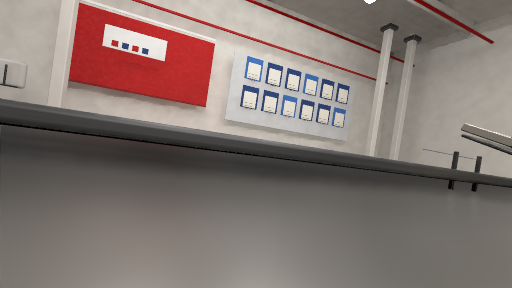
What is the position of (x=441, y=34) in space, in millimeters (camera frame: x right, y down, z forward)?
(5627, -3321, 6557)

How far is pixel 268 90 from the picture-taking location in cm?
611.7

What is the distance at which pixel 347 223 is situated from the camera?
0.658 feet

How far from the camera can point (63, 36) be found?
11.694ft

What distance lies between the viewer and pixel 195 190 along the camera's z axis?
235 mm

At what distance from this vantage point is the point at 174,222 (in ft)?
0.48

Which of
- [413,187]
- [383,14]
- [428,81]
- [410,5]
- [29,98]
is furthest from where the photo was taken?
[428,81]

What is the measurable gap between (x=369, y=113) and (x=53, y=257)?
29.200 ft

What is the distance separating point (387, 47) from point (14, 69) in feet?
27.26

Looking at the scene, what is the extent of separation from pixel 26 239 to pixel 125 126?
23.4 centimetres

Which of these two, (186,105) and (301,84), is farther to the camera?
(301,84)

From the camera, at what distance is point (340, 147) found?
7486 millimetres

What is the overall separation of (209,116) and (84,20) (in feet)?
10.70

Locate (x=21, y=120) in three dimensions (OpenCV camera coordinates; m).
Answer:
(-0.296, -0.030, 0.273)

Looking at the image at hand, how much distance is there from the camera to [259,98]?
603.8 centimetres

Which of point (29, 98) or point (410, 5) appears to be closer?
point (29, 98)

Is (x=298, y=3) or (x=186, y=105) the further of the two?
(x=298, y=3)

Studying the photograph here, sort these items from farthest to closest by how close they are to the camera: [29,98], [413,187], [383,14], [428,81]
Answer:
[428,81], [383,14], [29,98], [413,187]

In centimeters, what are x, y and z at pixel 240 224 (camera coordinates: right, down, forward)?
(-1.2, 6.0, 16.0)

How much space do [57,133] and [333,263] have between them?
0.78 m

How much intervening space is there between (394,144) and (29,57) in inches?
365.61

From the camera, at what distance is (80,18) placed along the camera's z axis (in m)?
4.52

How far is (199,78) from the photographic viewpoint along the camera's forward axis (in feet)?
17.83
